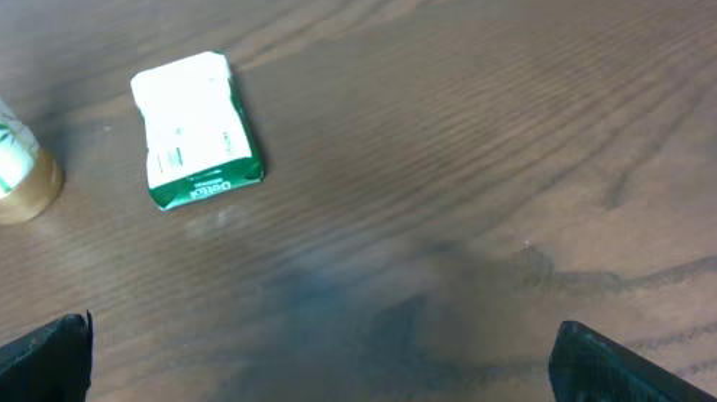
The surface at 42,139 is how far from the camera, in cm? 27.5
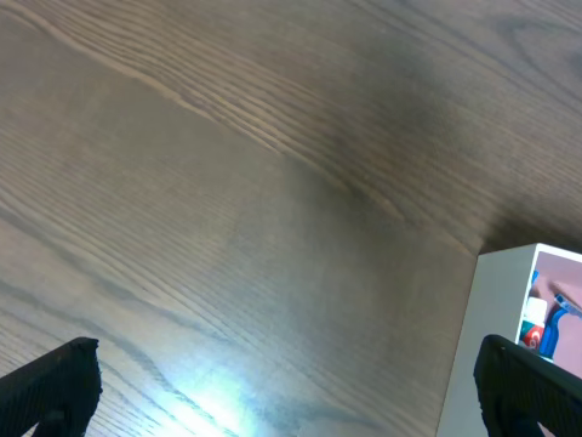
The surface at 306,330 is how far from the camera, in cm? 37.0
